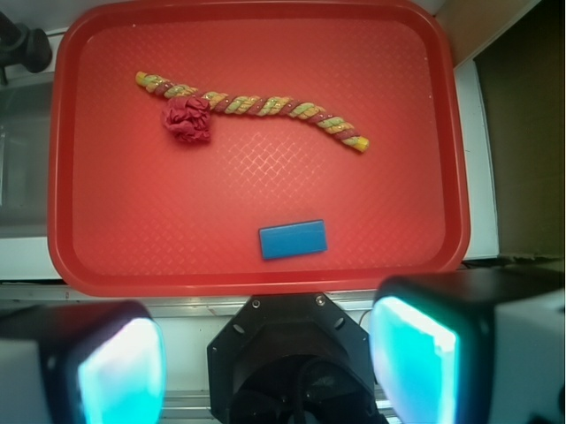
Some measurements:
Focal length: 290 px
Say the depth of the red tray seen at (264, 273). I need it in centimetres. Leave out the unit.
=> 28.4
Taking depth into account, what's the distance between the red tray seen at (264, 273) and pixel (352, 304)? I need it in centimetres. Leave out the unit.
=> 9.2
Give me the range from the camera to the small blue block seen at (294, 239). I need it in centimetres. Leave out the unit.
=> 27.6
From the camera, how far is the crumpled red ball seen at (187, 120)? I need it in centimetres. Leave out the unit.
=> 25.8
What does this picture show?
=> A robot gripper is over a red tray that holds a twisted multicolored rope, a crumpled red item and a blue block.
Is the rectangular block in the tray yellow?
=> No, the rectangular block in the tray is blue.
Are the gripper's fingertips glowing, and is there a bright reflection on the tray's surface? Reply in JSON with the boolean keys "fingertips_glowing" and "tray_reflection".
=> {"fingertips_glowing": true, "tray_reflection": true}
